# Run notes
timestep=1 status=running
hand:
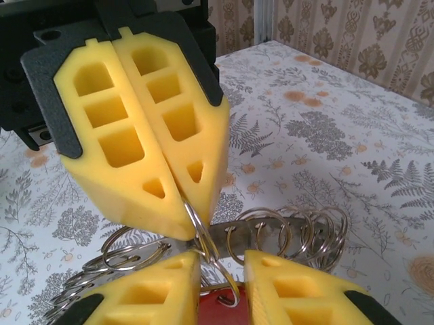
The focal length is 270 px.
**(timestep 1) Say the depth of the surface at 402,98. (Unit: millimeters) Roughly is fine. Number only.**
484

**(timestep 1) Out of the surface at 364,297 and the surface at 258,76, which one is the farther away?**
surface at 258,76

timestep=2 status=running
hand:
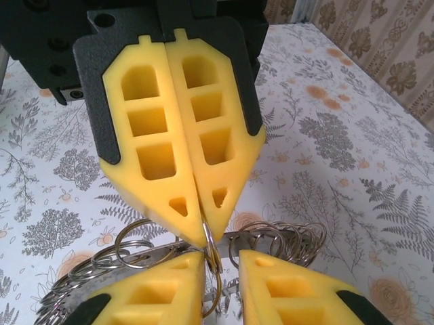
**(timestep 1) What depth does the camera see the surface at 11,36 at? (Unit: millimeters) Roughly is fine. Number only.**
86

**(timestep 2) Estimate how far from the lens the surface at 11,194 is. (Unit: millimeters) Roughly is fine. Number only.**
322

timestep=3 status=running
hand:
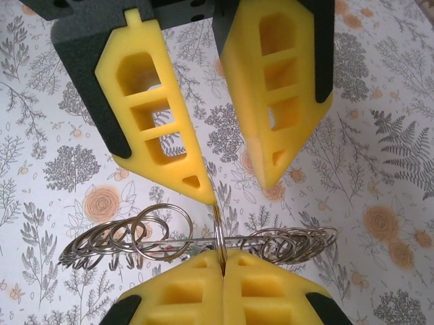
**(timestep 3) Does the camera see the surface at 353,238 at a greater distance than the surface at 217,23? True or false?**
True

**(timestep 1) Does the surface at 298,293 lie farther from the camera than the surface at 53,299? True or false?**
False

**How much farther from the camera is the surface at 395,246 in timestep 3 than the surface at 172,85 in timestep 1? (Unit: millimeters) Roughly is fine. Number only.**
237

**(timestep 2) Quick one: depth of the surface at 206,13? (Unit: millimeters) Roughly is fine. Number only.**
85

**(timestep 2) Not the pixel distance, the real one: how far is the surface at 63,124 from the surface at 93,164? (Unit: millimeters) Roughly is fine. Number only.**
95

